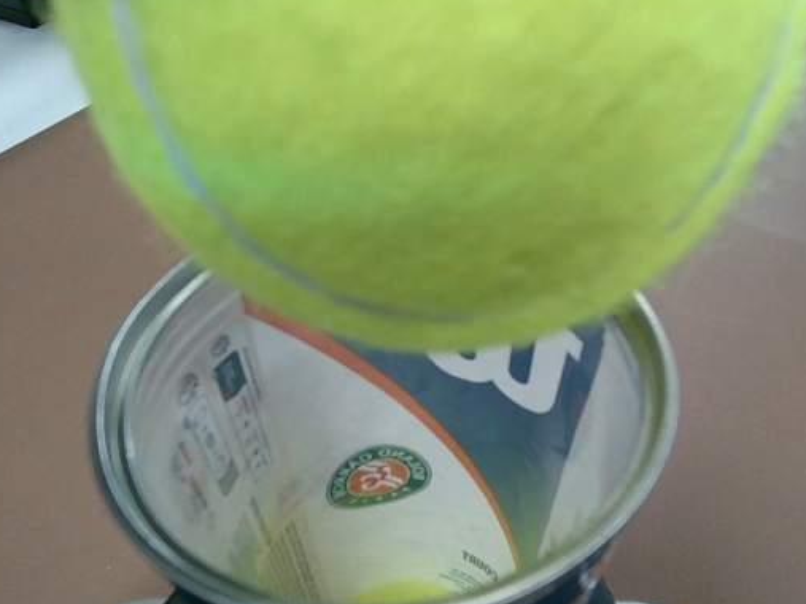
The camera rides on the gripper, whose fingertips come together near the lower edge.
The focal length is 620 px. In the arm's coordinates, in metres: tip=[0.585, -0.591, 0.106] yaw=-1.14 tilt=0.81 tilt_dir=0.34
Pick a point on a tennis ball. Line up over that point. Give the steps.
Tennis ball: pixel (423, 153)
Spot straight below the gripper: (401, 579)
Offset right in the image ≈ -0.001 m
Offset up in the image ≈ 0.003 m
Image right, in the arm's axes = (cos(yaw), sin(yaw)) = (cos(-1.14), sin(-1.14)) = (0.418, -0.909)
Image up, in the arm's axes = (-sin(yaw), cos(yaw)) = (0.909, 0.418)
Move = offset right × image right + offset up × image up = -0.001 × (0.418, -0.909) + 0.003 × (0.909, 0.418) = (0.002, 0.002) m
New position = tip + move = (0.585, -0.591) + (0.002, 0.002) = (0.587, -0.589) m
Length of the move = √(0.002² + 0.002²) = 0.003 m
Lined up before moving (within 0.02 m)? 0.003 < 0.02, so yes
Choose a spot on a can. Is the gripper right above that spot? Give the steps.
Can: pixel (388, 523)
Spot straight below the gripper: (401, 579)
Offset right in the image ≈ -0.004 m
Offset up in the image ≈ 0.026 m
Image right, in the arm's axes = (cos(yaw), sin(yaw)) = (cos(-1.14), sin(-1.14)) = (0.418, -0.909)
Image up, in the arm's axes = (-sin(yaw), cos(yaw)) = (0.909, 0.418)
Move = offset right × image right + offset up × image up = -0.004 × (0.418, -0.909) + 0.026 × (0.909, 0.418) = (0.022, 0.015) m
New position = tip + move = (0.585, -0.591) + (0.022, 0.015) = (0.607, -0.576) m
Length of the move = √(0.022² + 0.015²) = 0.027 m
Lined up (within 0.02 m)? 0.027 ≥ 0.02, so no
